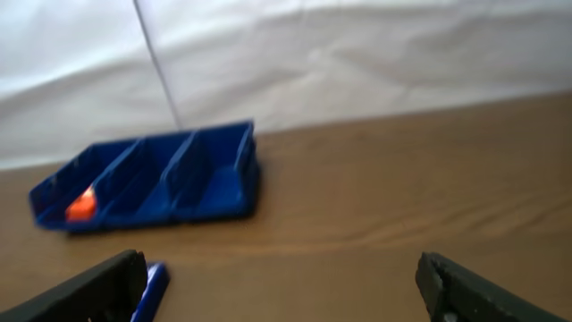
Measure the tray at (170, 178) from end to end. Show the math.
Actual size ≈ 31.2 cm
Edges: (29, 200), (258, 167)
Size in pixels = sqrt((258 - 29)^2 + (200 - 167)^2) = 231 px
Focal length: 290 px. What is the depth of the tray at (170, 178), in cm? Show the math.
Distance from the camera = focal length * actual size / size in pixels = 290 * 31.2 / 231 = 39.2 cm
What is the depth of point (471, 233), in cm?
31.0
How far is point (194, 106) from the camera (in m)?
0.59
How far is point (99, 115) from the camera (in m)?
0.61
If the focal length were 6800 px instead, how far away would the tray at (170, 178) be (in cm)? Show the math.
Distance from the camera = focal length * actual size / size in pixels = 6800 * 31.2 / 231 = 918.4 cm
